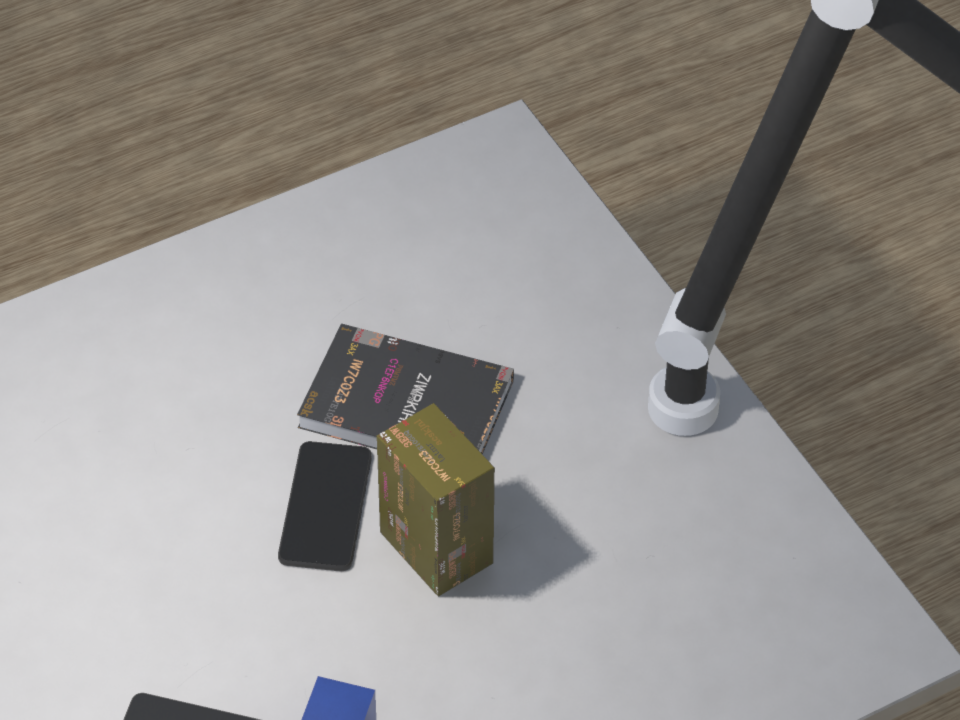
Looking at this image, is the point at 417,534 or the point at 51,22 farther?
the point at 51,22

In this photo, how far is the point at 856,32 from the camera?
13.974 ft

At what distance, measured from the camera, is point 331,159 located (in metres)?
4.09

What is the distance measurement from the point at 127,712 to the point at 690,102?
1.75 meters

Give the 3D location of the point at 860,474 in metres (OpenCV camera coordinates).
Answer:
(0.487, 0.147, 3.740)

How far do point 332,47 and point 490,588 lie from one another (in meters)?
1.61

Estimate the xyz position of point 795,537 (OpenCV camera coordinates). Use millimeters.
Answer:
(306, 172, 2830)

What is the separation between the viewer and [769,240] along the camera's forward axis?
4.00 meters

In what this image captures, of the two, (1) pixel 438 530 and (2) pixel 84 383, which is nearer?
(1) pixel 438 530

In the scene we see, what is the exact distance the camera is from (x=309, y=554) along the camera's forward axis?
280.4cm

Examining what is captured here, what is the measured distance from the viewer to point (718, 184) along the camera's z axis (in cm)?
406.4

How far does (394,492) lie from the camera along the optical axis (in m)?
2.75

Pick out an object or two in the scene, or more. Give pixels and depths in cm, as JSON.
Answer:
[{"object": "box", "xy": [436, 499], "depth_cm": 266.7}, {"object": "phone", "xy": [325, 506], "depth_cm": 284.1}]

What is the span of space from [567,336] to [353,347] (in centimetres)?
22.1

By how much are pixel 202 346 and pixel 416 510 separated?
376mm

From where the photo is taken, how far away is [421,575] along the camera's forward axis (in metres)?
2.79

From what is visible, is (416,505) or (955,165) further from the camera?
(955,165)

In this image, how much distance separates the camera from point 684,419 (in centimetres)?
288.5
